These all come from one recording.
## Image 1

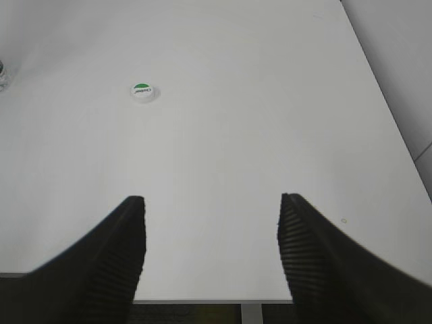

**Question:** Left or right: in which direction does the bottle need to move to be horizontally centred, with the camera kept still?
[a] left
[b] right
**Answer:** b

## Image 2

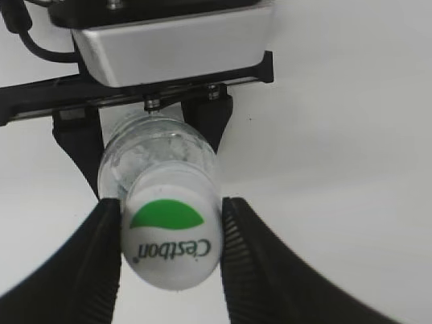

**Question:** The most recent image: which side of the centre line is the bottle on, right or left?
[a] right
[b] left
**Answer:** b

